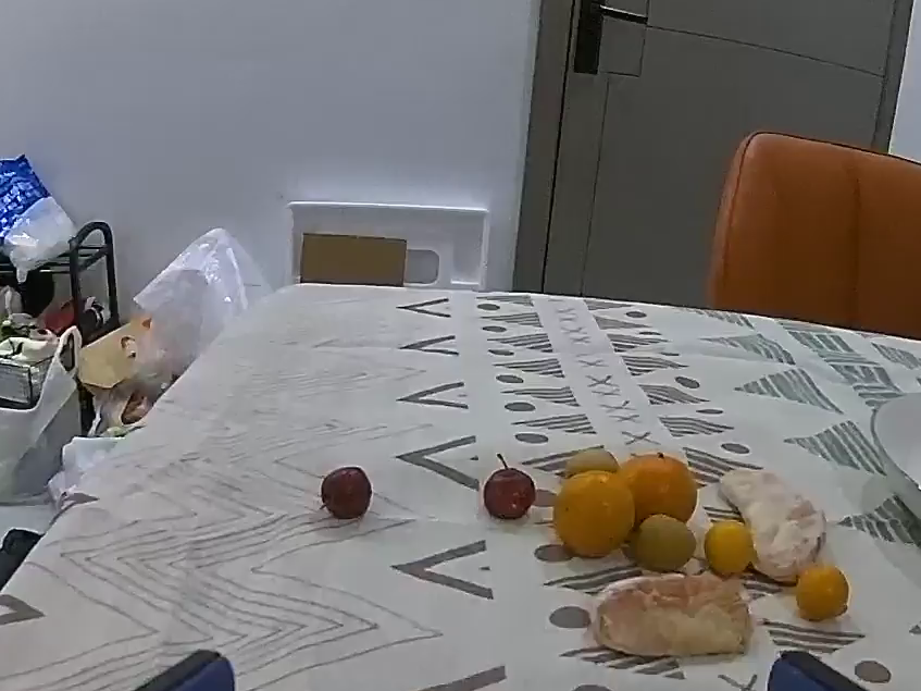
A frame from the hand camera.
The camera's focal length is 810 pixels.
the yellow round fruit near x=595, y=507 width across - 3.6 cm
